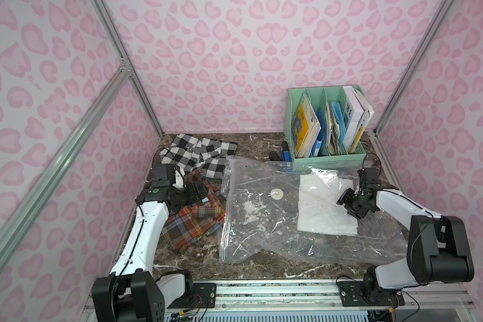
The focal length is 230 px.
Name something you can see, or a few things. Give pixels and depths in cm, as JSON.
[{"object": "yellow book", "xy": [306, 126], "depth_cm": 95.7}, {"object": "blue folder", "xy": [338, 117], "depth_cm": 94.6}, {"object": "green desk file organizer", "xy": [322, 125], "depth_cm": 89.4}, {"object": "white book", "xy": [353, 129], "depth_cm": 101.1}]
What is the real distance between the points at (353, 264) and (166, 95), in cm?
106.6
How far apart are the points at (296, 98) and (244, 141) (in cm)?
34.7
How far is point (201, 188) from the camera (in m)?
0.763
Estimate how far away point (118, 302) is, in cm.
44.0
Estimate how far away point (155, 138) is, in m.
1.259
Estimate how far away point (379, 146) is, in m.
1.189
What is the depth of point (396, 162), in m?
1.135
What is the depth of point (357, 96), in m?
0.992
